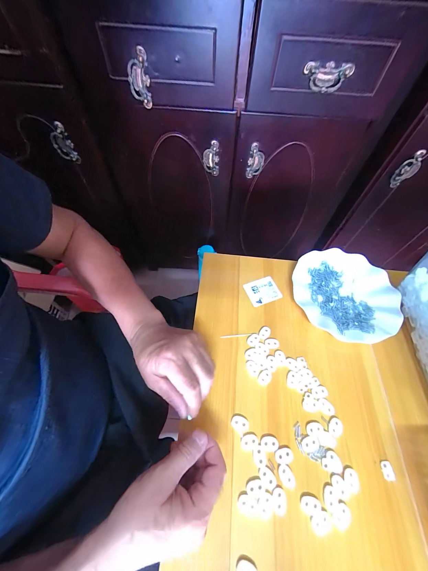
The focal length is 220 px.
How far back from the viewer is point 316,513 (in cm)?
26.4

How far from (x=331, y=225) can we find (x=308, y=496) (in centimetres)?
67.3

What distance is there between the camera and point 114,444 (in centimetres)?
34.5

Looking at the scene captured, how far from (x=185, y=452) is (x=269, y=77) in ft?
2.03

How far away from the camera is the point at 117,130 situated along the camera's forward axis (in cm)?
50.8

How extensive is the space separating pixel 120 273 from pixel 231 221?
504 millimetres

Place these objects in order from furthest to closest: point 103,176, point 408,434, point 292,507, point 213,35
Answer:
point 103,176 > point 213,35 > point 408,434 > point 292,507

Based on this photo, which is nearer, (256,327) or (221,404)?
(221,404)

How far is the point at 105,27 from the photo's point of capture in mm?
376

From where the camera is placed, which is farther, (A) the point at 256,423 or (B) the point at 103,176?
(B) the point at 103,176

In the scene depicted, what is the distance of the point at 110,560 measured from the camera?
0.610ft

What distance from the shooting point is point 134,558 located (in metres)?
0.19

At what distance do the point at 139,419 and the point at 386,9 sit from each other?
784mm

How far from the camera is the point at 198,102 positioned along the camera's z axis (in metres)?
0.47

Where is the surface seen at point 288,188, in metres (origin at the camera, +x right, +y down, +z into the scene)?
(0.217, -0.283, 0.654)

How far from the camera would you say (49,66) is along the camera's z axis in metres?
0.41

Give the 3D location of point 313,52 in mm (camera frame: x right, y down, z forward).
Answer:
(178, -417, 401)

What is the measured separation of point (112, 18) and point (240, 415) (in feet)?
2.13

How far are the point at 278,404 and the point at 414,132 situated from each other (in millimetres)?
614

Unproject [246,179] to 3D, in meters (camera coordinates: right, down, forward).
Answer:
(0.090, -0.299, 0.631)

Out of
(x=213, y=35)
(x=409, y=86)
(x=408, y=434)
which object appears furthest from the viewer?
(x=409, y=86)

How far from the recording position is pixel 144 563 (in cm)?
19.8

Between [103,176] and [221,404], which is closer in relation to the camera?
[221,404]
